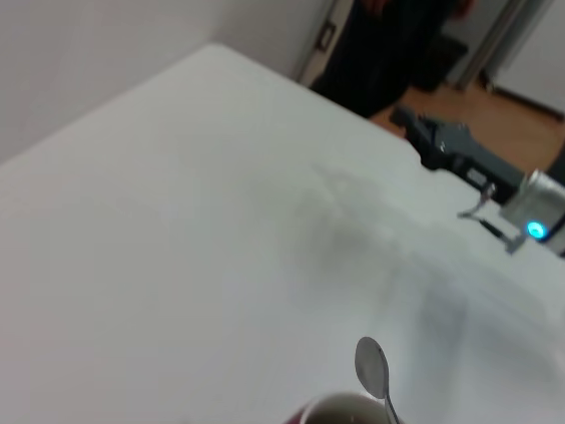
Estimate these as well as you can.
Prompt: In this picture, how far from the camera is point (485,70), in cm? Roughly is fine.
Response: 340 cm

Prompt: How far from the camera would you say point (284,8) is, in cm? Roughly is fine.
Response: 111 cm

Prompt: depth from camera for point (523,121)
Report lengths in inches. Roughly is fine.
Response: 136 in

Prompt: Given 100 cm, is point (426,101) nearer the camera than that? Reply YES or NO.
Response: NO

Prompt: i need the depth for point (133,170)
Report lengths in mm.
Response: 578 mm

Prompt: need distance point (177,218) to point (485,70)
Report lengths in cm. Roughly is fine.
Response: 320 cm

